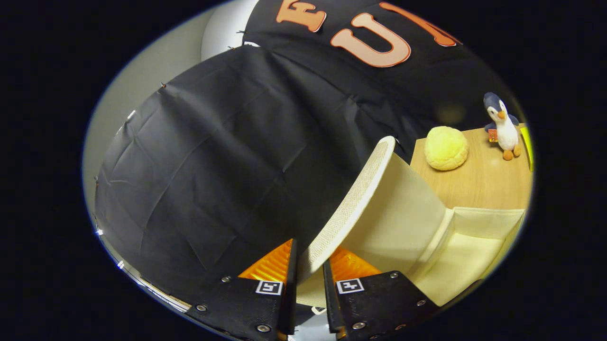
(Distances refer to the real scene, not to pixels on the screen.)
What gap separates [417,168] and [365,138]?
38.9cm

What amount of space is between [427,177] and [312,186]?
0.483 meters

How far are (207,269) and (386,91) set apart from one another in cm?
133.2

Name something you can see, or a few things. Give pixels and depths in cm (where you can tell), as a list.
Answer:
- round yellow plush [446,148]
- small penguin toy [502,127]
- storage box [474,246]
- light wooden table [478,184]
- black cloth wall [228,156]: 56.7 cm

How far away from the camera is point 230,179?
566 mm

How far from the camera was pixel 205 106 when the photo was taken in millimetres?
522

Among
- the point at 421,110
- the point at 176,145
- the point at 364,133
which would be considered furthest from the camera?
the point at 364,133

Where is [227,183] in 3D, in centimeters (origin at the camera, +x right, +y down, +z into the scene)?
(-31.9, 3.2, 55.8)

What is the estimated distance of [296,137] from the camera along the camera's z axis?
0.692 m

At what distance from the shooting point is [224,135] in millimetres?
561

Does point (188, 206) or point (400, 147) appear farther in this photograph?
point (400, 147)

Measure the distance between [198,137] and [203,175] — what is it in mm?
191

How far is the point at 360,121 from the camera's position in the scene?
2.543 ft

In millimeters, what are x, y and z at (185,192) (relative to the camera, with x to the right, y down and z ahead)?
(-491, 72, 481)

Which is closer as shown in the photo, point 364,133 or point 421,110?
point 421,110

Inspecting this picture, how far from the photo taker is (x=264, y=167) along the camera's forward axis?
2.053ft

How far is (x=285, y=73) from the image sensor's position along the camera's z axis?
662mm

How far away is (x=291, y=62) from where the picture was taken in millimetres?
636
